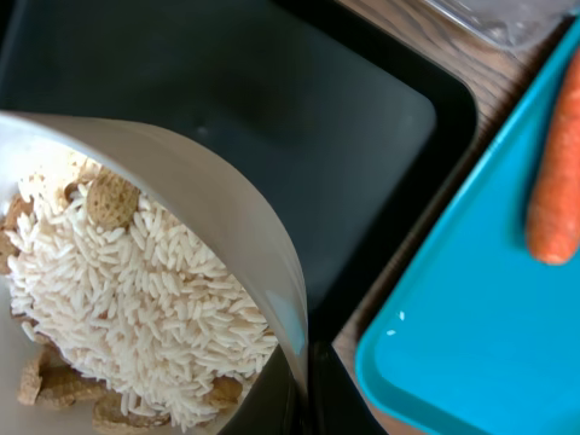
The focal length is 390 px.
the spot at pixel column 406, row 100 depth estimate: 23 cm
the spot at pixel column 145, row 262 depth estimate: 11 cm
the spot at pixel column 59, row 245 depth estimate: 11 cm
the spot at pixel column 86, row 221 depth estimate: 11 cm
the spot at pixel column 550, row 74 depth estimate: 21 cm
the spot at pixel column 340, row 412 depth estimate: 6 cm
